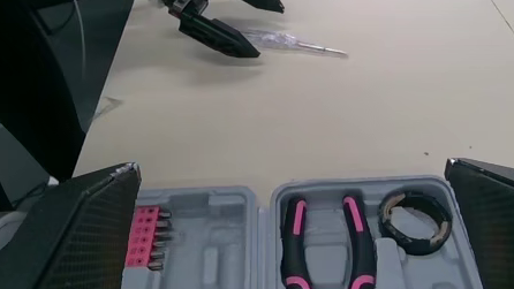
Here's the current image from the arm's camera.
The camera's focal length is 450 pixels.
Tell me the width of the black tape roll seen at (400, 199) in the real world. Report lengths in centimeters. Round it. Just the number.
5
